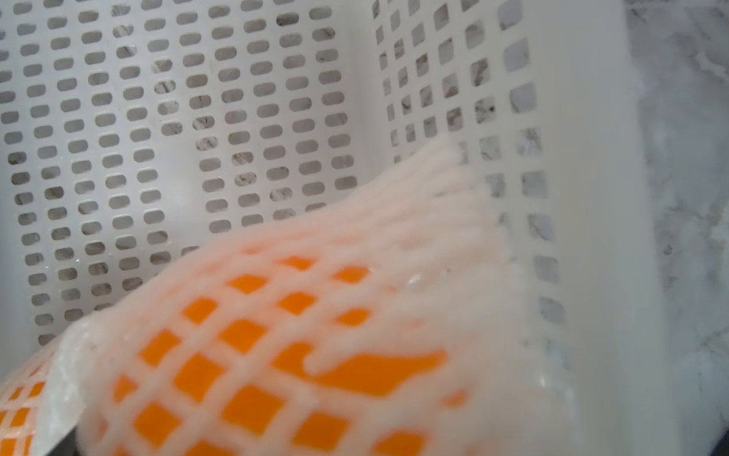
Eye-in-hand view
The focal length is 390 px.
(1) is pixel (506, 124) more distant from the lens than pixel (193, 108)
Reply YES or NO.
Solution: NO.
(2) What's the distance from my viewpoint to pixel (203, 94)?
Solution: 17.5 cm.
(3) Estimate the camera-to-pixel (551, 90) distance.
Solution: 10.1 cm.
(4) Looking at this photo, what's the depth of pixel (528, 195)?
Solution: 11.7 cm.
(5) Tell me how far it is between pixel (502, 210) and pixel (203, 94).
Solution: 13.8 cm.
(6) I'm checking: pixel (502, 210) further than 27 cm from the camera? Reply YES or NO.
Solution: NO.
